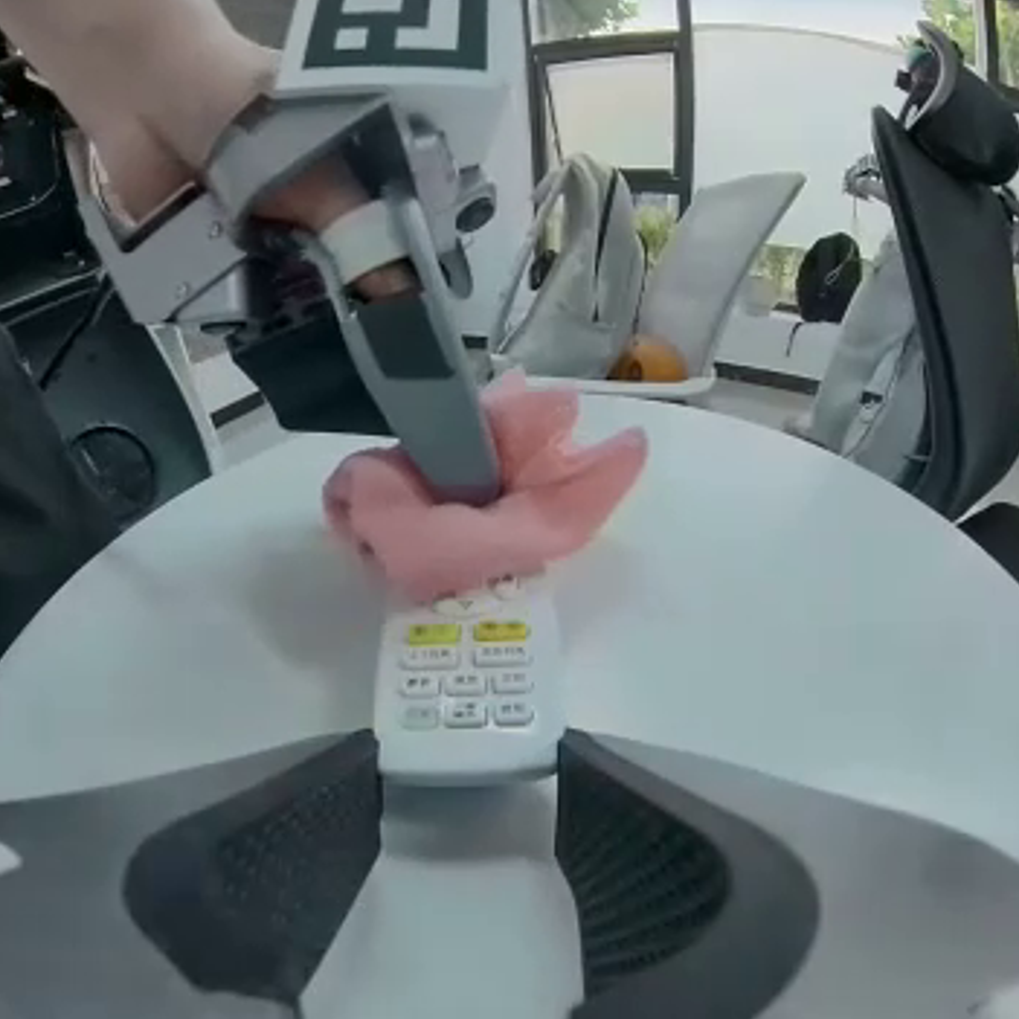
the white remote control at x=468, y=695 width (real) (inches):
2.0
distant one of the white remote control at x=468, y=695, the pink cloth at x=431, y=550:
pink cloth
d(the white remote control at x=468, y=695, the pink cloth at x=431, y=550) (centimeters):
4.5
